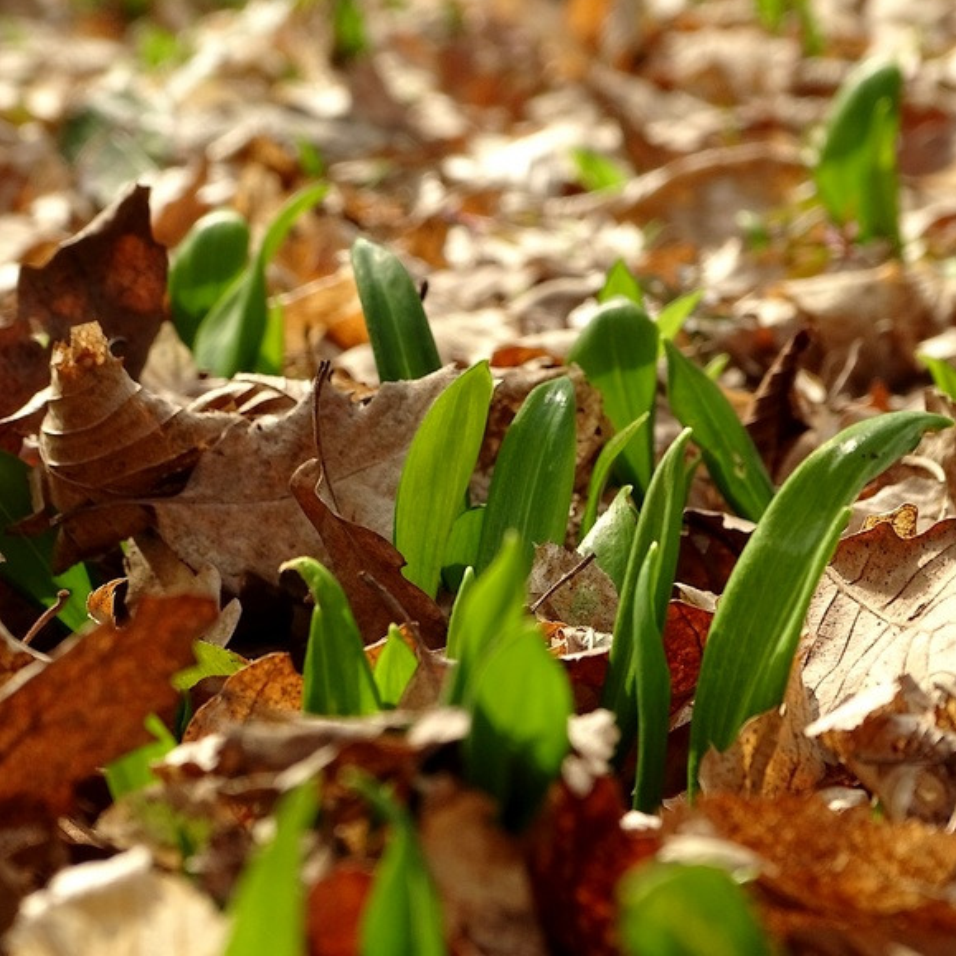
<question>what depth is the green shoot at (788, 575) at</question>
<answer>35.8cm</answer>
<question>Need depth of the dry brown leaf at (63, 715) from the camera.</question>
<answer>33.7cm</answer>
<question>Does the rolled dry leaf cone at (111, 446) or the point at (202, 806) sit farther from the camera?</question>
<answer>the rolled dry leaf cone at (111, 446)</answer>
<question>Distance of the rolled dry leaf cone at (111, 446) relative to the dry brown leaf at (63, 715)?</question>
<answer>9.5cm</answer>
<question>Pick the nearer of the point at (955, 781) and the pale beige leaf at (266, 461).</question>
<answer>the point at (955, 781)</answer>
<question>What depth would a depth sensor at the camera report for the point at (35, 768)?</question>
<answer>33.7cm</answer>
